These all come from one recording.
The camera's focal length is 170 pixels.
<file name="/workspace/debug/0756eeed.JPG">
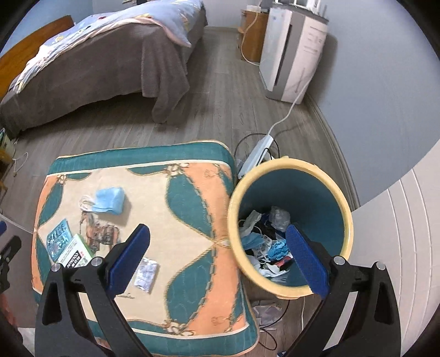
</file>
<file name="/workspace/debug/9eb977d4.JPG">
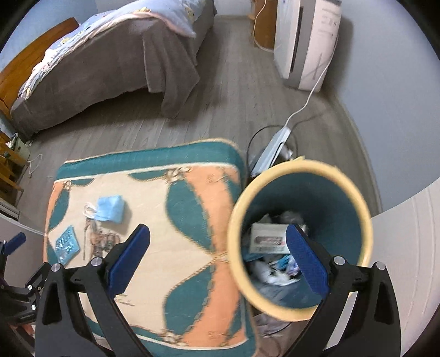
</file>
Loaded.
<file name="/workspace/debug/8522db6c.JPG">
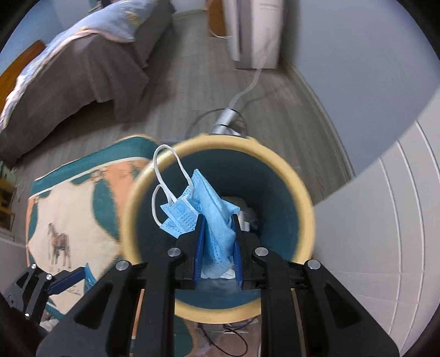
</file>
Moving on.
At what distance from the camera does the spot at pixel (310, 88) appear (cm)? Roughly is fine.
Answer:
55 centimetres
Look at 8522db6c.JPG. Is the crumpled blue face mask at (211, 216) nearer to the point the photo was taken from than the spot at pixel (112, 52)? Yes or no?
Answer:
yes
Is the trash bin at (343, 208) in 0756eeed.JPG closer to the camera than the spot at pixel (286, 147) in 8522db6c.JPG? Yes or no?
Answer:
yes
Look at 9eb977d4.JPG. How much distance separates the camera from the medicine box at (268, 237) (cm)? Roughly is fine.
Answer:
35 centimetres
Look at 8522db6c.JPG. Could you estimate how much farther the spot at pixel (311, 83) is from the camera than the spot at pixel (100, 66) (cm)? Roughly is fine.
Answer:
12 centimetres
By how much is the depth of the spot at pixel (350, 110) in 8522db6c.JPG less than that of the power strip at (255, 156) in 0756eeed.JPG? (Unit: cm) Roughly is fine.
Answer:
21 centimetres
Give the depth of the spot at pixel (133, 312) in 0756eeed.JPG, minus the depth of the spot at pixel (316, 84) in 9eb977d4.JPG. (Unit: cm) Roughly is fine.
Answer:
-50 centimetres
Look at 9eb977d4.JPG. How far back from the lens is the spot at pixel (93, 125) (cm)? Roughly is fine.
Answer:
77 centimetres
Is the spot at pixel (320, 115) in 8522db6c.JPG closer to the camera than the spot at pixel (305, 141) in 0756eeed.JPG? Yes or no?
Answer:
yes
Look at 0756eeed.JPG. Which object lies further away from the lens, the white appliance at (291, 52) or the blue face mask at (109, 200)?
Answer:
the white appliance
